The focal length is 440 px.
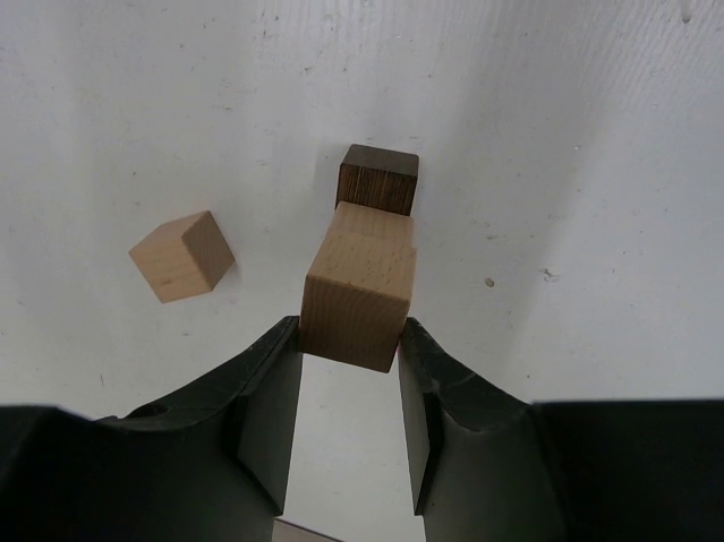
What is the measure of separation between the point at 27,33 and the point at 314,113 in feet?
0.40

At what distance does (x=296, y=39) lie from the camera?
172 mm

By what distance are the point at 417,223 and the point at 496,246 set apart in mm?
39

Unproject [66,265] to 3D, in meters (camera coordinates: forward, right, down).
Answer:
(0.243, -0.163, -0.003)

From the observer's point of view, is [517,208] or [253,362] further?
[517,208]

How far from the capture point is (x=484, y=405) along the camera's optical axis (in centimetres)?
7.4

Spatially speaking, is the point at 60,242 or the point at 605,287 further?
the point at 60,242

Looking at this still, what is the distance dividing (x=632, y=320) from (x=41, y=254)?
313 millimetres

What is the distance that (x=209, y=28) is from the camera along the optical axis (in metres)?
0.17

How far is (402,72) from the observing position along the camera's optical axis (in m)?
0.17

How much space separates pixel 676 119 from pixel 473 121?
0.255 ft

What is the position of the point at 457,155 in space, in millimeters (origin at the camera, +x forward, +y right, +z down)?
(187, 40, -49)

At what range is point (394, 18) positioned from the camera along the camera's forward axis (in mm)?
164

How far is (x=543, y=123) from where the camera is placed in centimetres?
17.7

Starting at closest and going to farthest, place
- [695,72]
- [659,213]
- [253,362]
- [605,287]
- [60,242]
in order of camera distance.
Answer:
1. [253,362]
2. [695,72]
3. [659,213]
4. [605,287]
5. [60,242]

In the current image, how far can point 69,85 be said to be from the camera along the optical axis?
192mm

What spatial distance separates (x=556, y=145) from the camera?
180 millimetres

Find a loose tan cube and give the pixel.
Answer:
(181, 257)
